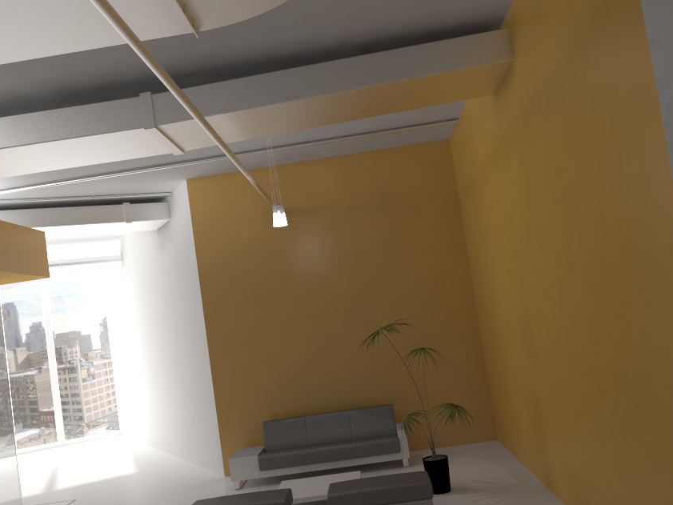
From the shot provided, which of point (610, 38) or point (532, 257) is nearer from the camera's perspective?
point (610, 38)

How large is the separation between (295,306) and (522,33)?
5.77 m

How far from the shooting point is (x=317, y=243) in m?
10.7

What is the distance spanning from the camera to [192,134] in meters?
6.85

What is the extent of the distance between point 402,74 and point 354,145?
12.9ft

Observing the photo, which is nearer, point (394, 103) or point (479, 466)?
point (394, 103)

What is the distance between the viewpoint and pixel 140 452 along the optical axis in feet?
46.0

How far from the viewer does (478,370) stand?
409 inches

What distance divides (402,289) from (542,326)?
4022mm

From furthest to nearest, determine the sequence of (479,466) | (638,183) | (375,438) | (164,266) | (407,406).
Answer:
(164,266), (407,406), (375,438), (479,466), (638,183)

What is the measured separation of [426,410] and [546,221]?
16.8 feet

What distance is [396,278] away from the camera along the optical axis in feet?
34.7

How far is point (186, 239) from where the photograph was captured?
11073mm

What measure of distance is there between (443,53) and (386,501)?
164 inches

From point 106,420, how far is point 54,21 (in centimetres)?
1469

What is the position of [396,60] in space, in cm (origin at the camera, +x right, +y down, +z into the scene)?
(53, -171, 637)

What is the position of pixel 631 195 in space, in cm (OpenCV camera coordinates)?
(170, -33, 412)

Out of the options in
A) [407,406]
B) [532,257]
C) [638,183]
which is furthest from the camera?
[407,406]

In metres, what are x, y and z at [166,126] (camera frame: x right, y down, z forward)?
(-1.55, -1.15, 6.46)

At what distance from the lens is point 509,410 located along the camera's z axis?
8.99 m

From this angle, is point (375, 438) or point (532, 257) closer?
point (532, 257)

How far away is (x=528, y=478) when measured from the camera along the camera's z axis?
7.92m

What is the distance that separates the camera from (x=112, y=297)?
1699 cm
